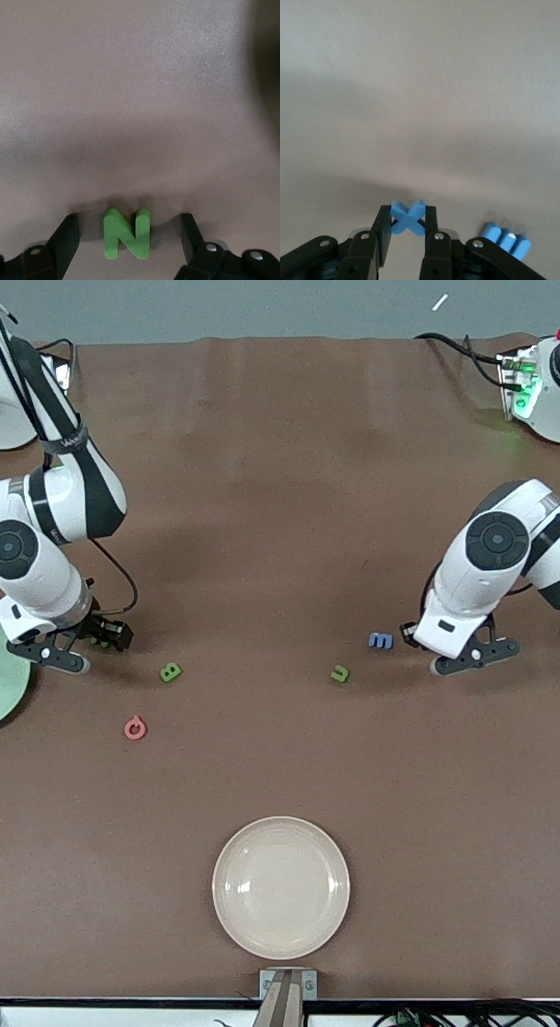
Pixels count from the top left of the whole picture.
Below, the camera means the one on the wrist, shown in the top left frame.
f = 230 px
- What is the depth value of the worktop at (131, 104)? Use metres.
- 0.135 metres.
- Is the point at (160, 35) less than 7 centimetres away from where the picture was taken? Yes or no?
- No.
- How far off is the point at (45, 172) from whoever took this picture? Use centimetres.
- 14.5 centimetres.
